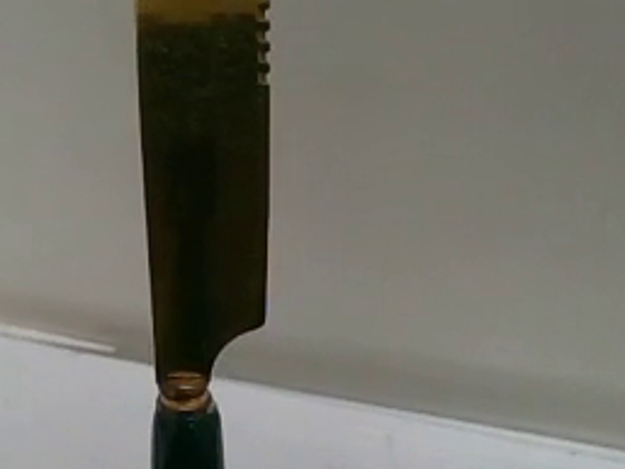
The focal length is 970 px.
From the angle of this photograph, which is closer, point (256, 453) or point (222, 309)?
point (222, 309)

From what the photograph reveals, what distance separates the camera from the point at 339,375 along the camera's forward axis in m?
0.395

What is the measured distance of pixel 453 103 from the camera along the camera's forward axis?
29.4cm

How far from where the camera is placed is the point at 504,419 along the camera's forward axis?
0.397m

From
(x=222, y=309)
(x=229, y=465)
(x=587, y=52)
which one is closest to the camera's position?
(x=222, y=309)

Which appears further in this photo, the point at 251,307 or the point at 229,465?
the point at 229,465

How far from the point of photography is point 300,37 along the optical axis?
0.940 ft

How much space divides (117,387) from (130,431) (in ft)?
0.073

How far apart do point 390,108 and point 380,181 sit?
2.9 centimetres

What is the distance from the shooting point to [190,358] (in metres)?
0.120

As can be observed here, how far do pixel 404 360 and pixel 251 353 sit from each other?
6.3 centimetres

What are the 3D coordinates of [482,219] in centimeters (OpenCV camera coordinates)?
(5.5, -0.4, 32.3)

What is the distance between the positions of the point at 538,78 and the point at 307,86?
6.6 cm

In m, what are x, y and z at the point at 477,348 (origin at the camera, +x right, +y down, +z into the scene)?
(0.062, 0.044, 0.370)

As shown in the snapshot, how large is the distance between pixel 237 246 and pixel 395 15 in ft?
0.579

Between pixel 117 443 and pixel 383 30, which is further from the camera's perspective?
pixel 117 443

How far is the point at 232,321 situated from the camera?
0.389ft

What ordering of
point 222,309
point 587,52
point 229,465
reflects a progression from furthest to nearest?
point 229,465 → point 587,52 → point 222,309

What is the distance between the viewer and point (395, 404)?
40.2cm

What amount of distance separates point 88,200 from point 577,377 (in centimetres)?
19.5

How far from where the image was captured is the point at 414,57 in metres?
0.284

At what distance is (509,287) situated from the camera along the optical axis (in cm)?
34.3

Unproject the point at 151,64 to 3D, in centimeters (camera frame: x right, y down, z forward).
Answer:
(-1.7, -1.8, 10.4)
